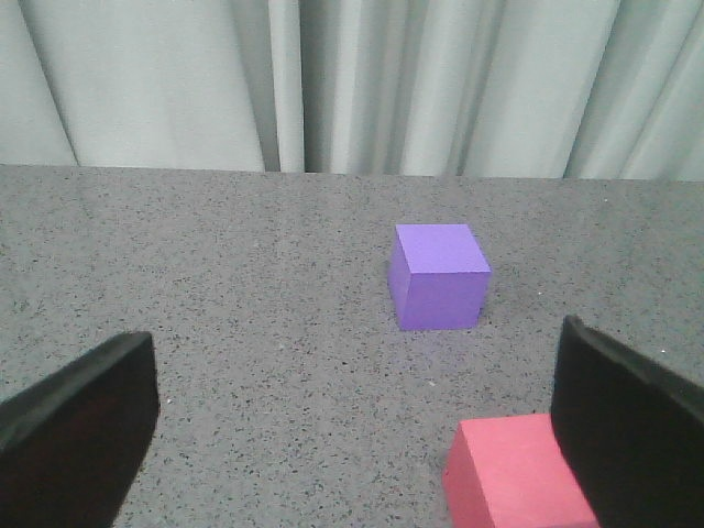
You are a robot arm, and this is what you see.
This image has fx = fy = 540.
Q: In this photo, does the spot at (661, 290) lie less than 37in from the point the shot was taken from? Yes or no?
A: Yes
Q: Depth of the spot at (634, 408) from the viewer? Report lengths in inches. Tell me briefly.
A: From the lens, the spot at (634, 408) is about 3.0in away.
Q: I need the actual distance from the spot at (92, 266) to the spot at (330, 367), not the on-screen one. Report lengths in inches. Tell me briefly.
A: The spot at (92, 266) and the spot at (330, 367) are 8.8in apart.
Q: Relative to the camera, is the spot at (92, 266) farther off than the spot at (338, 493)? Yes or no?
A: Yes
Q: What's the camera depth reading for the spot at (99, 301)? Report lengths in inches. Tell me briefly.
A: The spot at (99, 301) has a depth from the camera of 16.7in.
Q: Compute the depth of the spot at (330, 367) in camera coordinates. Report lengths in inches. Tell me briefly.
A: The camera is separated from the spot at (330, 367) by 15.2in.
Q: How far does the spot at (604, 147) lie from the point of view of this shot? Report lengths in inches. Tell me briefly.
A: The spot at (604, 147) sits 24.5in from the camera.
